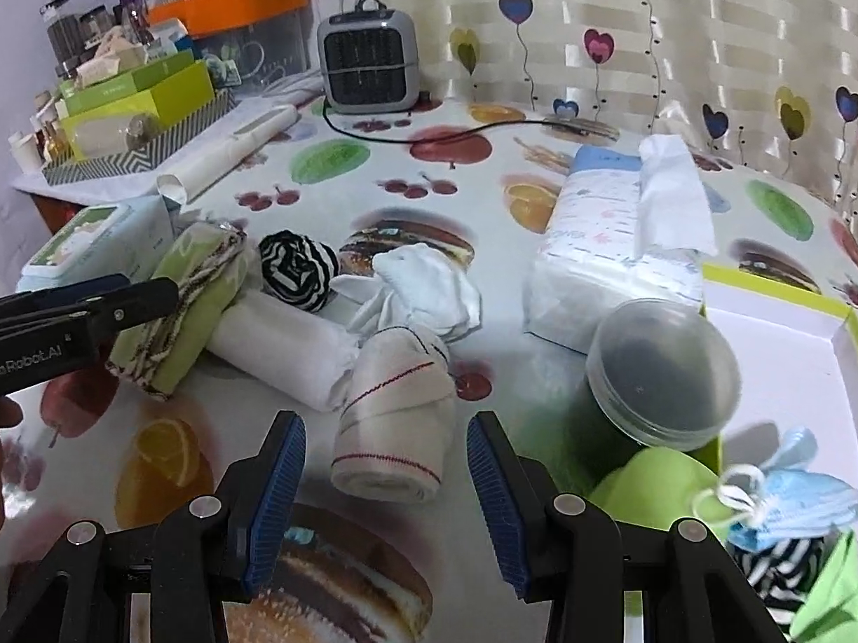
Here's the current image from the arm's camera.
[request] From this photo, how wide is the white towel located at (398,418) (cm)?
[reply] 4.5cm.
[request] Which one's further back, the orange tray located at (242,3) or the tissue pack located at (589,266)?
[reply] The orange tray.
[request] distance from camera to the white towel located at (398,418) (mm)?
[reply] 163mm.
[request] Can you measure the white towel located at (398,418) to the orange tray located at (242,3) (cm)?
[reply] 68.8cm.
